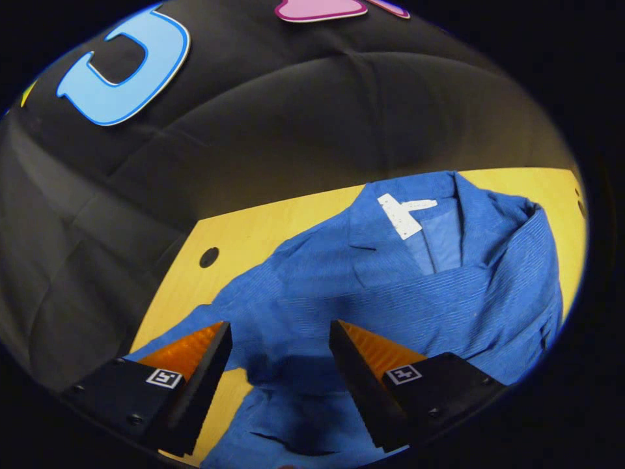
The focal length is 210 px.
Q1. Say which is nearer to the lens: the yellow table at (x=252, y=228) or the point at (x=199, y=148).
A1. point at (x=199, y=148)

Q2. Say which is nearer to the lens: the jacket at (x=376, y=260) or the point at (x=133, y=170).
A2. jacket at (x=376, y=260)

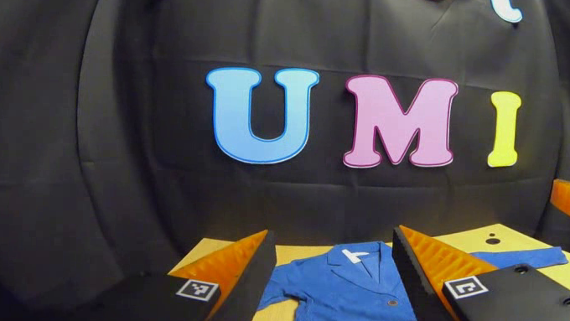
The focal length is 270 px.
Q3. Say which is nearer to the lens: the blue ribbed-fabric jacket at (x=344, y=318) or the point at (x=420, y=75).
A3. blue ribbed-fabric jacket at (x=344, y=318)

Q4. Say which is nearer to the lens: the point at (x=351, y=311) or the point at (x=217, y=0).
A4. point at (x=351, y=311)

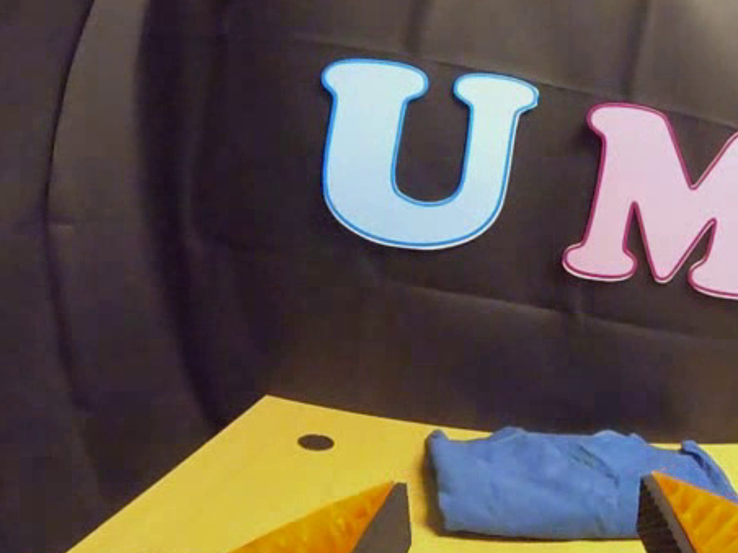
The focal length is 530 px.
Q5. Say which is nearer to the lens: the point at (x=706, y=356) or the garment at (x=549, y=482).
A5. garment at (x=549, y=482)

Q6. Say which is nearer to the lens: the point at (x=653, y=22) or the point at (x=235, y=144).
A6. point at (x=653, y=22)

